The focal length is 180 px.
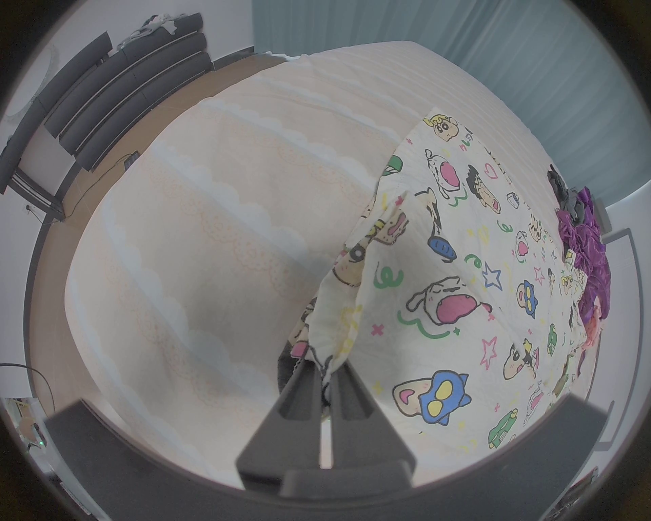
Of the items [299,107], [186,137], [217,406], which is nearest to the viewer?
[217,406]

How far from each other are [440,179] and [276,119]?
0.163 metres

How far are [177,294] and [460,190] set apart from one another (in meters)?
0.243

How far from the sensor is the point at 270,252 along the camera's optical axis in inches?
4.05

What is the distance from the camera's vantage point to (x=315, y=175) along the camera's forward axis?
0.402ft

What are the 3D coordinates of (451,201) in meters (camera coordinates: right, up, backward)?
(0.113, 0.052, -0.131)

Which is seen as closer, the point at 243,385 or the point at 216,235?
the point at 243,385

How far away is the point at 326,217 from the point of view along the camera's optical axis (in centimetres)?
11.4

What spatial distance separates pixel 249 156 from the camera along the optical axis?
12.0 cm

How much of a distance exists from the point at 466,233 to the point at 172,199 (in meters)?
0.235

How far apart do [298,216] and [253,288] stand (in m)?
0.053

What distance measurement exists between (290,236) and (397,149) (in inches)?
5.17

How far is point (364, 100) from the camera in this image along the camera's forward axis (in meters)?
0.163

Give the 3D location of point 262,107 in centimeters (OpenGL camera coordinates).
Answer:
(-6.3, 15.6, -13.9)

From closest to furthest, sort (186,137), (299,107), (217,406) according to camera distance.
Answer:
1. (217,406)
2. (186,137)
3. (299,107)

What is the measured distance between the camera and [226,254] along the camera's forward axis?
0.323 ft

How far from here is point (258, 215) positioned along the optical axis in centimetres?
10.8

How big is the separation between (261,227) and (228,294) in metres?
0.045

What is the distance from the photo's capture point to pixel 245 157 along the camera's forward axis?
0.391 feet

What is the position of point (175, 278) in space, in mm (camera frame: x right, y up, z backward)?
(-93, -11, -89)

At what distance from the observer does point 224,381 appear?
7.9 centimetres

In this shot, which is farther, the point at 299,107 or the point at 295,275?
the point at 299,107

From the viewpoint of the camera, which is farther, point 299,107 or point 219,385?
point 299,107
